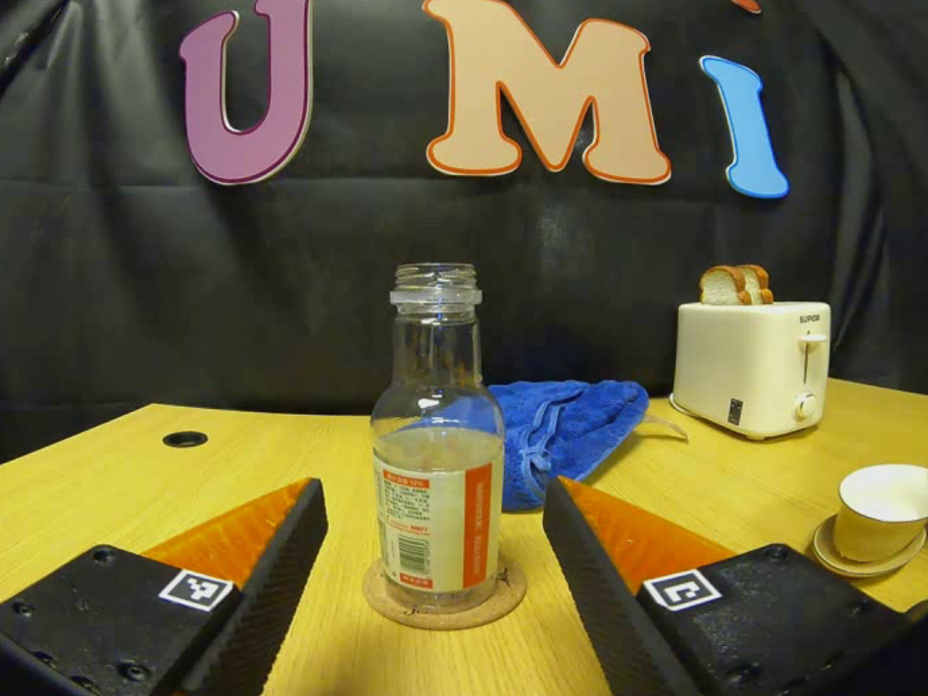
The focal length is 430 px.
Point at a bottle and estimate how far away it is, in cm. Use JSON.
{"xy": [434, 415], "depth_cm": 16.1}
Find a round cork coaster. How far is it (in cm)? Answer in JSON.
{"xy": [507, 597], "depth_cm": 17.6}
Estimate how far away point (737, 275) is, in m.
0.392
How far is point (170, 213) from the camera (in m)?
0.465
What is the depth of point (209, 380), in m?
0.499
